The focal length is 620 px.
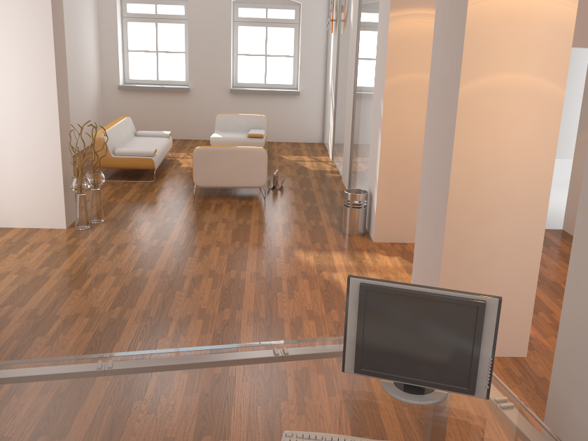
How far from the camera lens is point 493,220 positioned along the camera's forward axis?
3818 mm

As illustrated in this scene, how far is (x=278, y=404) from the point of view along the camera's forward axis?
215 centimetres

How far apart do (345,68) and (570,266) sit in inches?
284

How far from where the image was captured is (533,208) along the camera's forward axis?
3.81m

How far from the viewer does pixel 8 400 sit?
2.13m

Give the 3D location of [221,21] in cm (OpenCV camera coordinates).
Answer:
(-135, -372, 1153)

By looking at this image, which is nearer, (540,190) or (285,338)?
(540,190)

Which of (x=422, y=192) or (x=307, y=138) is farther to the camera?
(x=307, y=138)

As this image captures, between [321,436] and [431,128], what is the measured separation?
271 cm

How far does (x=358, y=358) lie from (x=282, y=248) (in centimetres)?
383

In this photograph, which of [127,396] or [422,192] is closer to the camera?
[127,396]

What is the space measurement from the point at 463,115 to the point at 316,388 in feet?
6.73

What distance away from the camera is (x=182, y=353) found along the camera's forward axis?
2.47 m

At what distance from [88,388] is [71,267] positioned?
11.1 feet

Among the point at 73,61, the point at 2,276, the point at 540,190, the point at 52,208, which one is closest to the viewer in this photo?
the point at 540,190

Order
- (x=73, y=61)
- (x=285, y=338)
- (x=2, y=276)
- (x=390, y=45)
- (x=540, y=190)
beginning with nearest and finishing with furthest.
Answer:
(x=540, y=190) < (x=285, y=338) < (x=2, y=276) < (x=390, y=45) < (x=73, y=61)

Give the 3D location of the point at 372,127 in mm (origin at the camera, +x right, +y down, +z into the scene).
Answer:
(827, -982, 6495)

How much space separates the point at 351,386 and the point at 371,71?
5059 mm

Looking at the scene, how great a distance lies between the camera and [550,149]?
3.71 m

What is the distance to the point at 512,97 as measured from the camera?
11.8 feet

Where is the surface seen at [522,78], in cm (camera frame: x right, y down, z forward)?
(133, -82, 358)

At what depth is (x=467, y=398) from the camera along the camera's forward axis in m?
2.22

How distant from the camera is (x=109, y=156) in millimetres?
8377
